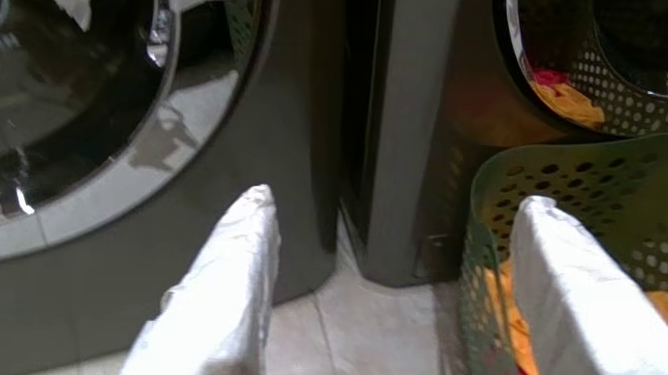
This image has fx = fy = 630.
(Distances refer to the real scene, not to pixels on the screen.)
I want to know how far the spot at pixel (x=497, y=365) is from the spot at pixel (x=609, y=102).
~27.5 cm

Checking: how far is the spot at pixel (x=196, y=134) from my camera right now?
~54.8 cm

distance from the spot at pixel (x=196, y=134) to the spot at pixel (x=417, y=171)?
~25.1 cm

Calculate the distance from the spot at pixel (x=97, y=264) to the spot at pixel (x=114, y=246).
~3.4 cm

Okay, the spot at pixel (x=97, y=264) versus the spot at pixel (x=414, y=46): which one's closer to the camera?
the spot at pixel (x=414, y=46)

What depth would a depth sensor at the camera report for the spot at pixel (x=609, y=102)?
~61.9 cm

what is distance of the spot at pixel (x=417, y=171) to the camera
~68.8 cm

